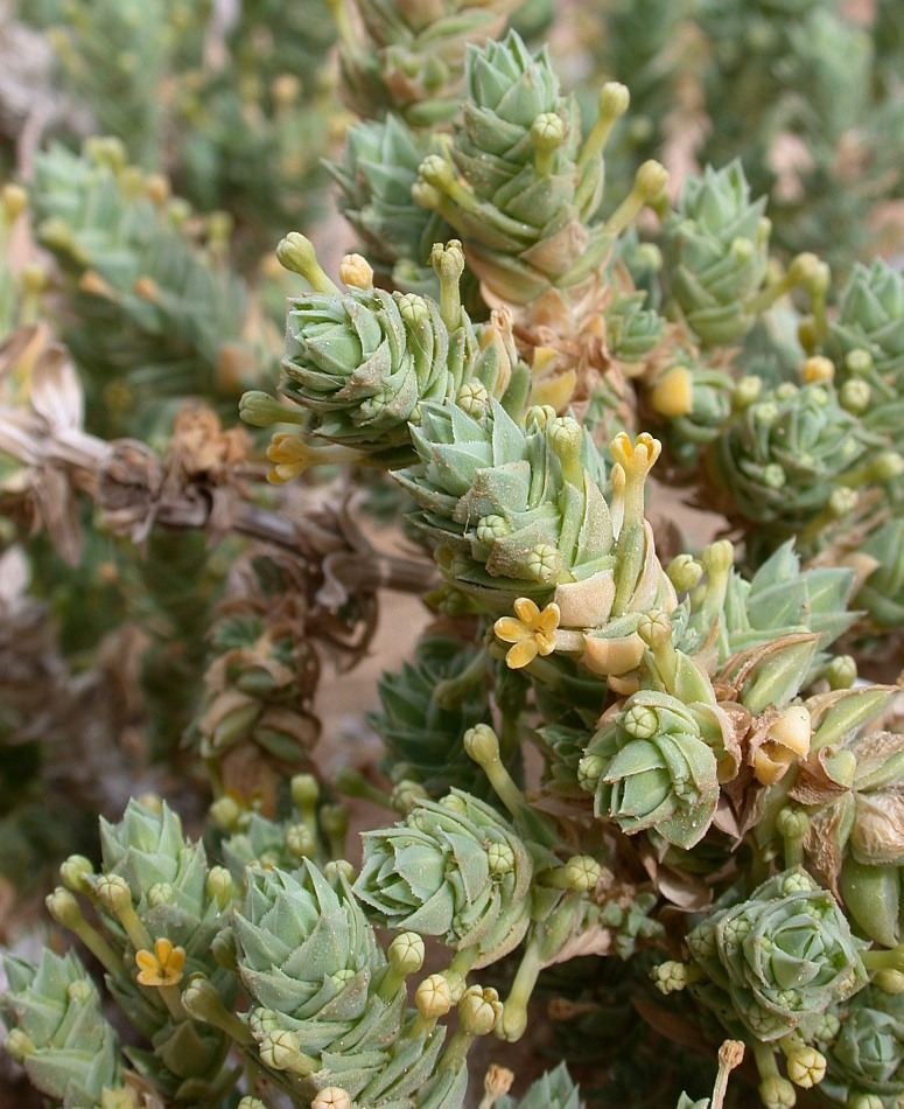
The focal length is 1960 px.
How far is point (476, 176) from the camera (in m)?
0.15
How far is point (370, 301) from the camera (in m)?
0.14
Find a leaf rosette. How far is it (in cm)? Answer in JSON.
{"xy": [717, 252], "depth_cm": 17.2}
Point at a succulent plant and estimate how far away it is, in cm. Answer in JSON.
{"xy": [376, 361], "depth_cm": 13.3}
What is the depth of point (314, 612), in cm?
18.6
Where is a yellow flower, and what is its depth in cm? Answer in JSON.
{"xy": [528, 632], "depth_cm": 13.3}
